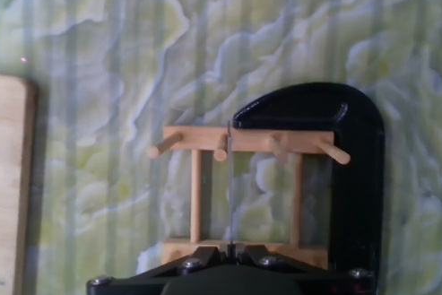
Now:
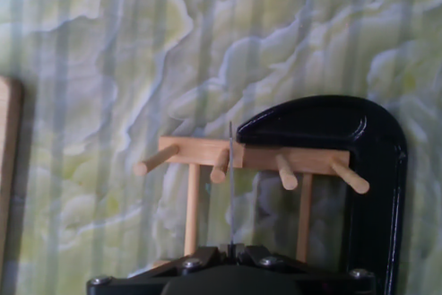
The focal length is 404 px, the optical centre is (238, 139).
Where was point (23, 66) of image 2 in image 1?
[36, 67]
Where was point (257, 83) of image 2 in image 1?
[249, 75]
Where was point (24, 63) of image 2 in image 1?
[37, 64]
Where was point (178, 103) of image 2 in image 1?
[179, 95]
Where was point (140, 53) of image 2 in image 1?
[142, 51]
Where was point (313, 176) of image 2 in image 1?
[303, 155]
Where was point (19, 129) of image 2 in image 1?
[34, 125]
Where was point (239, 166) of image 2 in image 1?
[237, 149]
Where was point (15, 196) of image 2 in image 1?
[34, 187]
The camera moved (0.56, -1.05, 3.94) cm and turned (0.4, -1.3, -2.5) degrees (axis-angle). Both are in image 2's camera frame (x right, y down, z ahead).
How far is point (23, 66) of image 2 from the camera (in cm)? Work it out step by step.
Same point in image 1: (36, 67)
Lens distortion: small
With the camera's turn undone = (36, 67) rotated by (-0.4, 1.3, 2.5) degrees = (51, 62)
Disparity in x = 51 - 23 = 28 px
Pixels from centre = 51 - 238 = -187 px
Depth = (focal length * move right - pixels from centre * move ahead) / disparity = (404 * 0.56 - (-187) * 3.94) / 28 = (226.24 - (-736.78)) / 28 = 963.02 / 28 = 34.4 cm
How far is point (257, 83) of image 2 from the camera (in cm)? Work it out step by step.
Same point in image 1: (249, 75)
Lens distortion: small
With the camera's turn undone = (249, 75) rotated by (-0.4, 1.3, 2.5) degrees = (261, 79)
Disparity in x = 261 - 257 = 4 px, too small to triangulate
Estimated depth ≈ 33.6 cm
